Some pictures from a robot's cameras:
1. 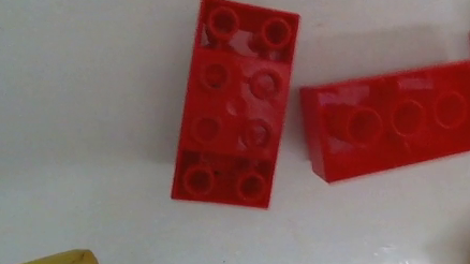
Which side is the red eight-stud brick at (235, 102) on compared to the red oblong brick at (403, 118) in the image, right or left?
Left
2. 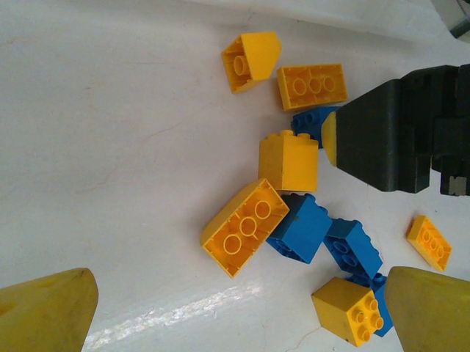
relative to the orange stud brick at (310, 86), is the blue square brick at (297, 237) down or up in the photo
Down
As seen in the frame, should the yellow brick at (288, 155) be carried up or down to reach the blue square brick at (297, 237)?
Down
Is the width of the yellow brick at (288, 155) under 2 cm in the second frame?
No
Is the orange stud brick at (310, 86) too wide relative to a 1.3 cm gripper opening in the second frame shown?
Yes
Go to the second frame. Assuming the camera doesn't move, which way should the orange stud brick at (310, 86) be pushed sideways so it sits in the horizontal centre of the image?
Left
